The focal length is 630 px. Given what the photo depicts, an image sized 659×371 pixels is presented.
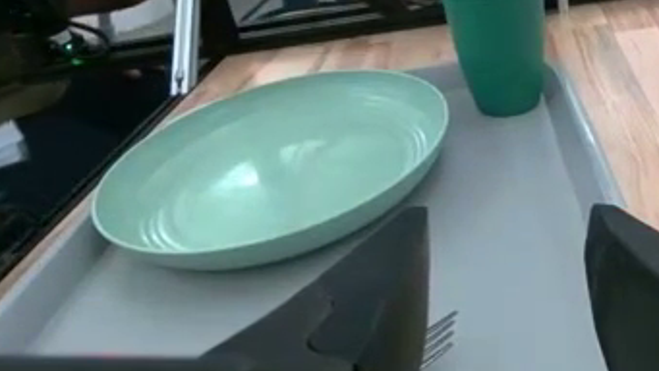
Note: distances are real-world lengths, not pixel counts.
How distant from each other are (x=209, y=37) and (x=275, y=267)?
0.483 meters

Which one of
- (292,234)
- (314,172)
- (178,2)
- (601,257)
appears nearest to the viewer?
(601,257)

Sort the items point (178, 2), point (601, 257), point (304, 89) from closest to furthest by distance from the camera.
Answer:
point (601, 257)
point (304, 89)
point (178, 2)

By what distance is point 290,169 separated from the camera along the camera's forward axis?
493 mm

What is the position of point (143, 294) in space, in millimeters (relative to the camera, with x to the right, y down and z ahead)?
(-106, 63, 406)

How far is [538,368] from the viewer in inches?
10.67

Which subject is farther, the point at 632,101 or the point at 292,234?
the point at 632,101

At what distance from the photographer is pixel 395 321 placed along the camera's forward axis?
7.6 cm

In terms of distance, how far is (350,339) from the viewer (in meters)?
0.065

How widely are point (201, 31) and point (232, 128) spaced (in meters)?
0.270

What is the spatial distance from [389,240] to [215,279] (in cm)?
32.0

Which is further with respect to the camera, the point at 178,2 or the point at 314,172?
the point at 178,2

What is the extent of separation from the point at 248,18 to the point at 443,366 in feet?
2.158

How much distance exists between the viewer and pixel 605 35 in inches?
22.50

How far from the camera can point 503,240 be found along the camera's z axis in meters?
0.352

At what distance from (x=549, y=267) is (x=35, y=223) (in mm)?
392

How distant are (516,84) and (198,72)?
437 mm

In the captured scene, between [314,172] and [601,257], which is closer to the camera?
[601,257]

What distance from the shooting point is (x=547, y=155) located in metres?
0.415

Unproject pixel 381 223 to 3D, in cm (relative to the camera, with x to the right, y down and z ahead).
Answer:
(3.4, 2.3, 40.0)

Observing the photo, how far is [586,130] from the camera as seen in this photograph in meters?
0.391

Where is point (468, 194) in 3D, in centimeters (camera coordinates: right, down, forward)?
(9.1, 0.6, 40.0)

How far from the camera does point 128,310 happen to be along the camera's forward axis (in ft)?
1.302
